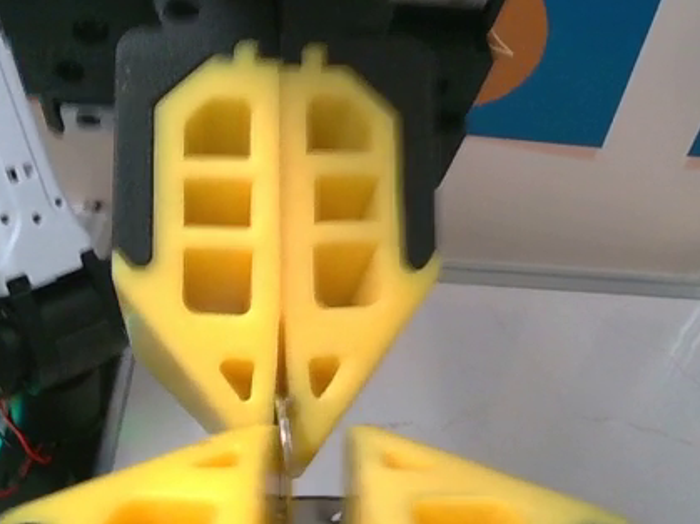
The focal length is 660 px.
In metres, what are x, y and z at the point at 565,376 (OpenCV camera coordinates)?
(0.201, 0.106, 0.637)

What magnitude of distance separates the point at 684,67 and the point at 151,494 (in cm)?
78.9

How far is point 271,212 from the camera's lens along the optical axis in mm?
101

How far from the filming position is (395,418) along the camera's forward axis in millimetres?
556

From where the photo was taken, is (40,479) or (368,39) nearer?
(368,39)

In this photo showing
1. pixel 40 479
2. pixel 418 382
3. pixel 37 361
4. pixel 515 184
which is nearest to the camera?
pixel 37 361

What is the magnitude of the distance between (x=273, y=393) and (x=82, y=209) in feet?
2.235

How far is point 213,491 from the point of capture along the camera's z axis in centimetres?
7.2

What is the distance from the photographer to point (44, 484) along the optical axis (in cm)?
43.9

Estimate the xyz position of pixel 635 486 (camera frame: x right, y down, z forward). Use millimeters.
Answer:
(225, 177, 546)

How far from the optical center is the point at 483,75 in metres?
0.149

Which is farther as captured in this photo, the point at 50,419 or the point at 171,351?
the point at 50,419

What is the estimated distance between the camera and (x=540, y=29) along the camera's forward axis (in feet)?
2.201

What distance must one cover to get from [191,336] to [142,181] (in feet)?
0.080

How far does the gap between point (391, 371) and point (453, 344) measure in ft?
0.254

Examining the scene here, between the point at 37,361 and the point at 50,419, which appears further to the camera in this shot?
the point at 50,419

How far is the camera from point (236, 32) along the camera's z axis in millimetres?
107

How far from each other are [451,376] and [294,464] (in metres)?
0.526

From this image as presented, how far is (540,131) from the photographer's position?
745 mm

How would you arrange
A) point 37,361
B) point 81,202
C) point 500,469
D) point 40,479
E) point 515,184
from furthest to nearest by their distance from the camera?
point 515,184, point 81,202, point 500,469, point 40,479, point 37,361

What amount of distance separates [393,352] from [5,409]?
32.9cm

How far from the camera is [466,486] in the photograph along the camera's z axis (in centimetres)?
7.5

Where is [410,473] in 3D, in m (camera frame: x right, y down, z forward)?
(0.007, 0.024, 0.077)
